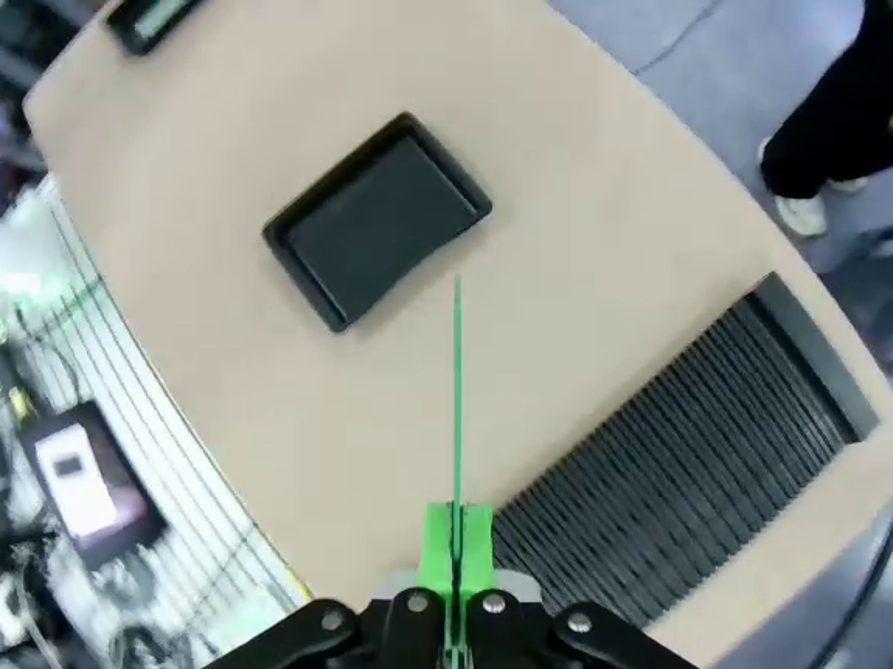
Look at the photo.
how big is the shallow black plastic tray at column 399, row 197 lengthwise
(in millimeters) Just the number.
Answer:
191
